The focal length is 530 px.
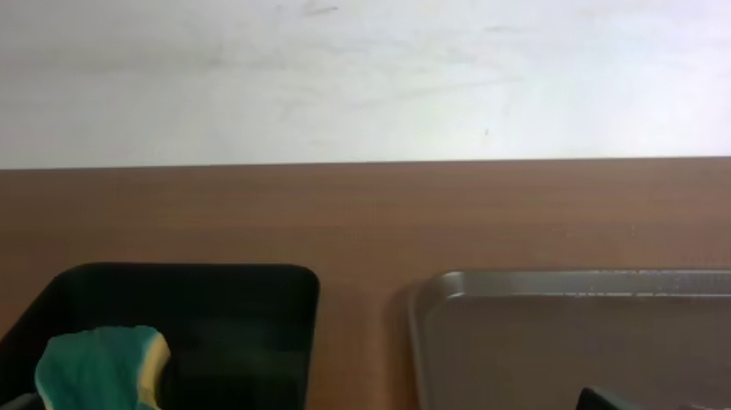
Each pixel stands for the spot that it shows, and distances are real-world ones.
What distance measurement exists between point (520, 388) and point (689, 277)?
0.179 metres

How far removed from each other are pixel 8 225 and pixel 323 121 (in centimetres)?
35.0

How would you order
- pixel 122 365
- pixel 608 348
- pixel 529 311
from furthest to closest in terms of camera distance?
pixel 529 311
pixel 608 348
pixel 122 365

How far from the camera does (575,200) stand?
542 mm

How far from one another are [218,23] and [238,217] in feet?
0.697

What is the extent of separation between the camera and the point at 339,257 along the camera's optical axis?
44.9cm

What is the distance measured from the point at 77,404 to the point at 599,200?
48.6 cm

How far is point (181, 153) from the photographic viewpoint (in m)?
0.627

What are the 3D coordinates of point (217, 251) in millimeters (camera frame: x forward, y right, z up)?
(457, -131, -41)

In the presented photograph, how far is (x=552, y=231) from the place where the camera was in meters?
0.489

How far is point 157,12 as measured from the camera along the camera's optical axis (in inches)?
21.77

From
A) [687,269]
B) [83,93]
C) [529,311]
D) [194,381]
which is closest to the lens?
[194,381]

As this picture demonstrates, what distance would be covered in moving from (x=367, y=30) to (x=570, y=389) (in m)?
0.402

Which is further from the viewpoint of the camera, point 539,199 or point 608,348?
point 539,199

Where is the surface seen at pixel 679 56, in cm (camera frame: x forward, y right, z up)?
(58.7, 32.4, 15.4)

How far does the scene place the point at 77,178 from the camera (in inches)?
23.70

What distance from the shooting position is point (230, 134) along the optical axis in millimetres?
618

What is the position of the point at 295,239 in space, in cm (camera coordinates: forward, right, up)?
(47.4, -6.4, -3.2)

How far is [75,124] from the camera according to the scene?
0.607 meters

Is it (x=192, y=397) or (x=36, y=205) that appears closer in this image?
(x=192, y=397)

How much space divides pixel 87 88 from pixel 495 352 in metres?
0.524

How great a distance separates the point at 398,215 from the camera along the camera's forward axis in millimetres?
515

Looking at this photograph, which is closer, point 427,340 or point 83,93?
point 427,340
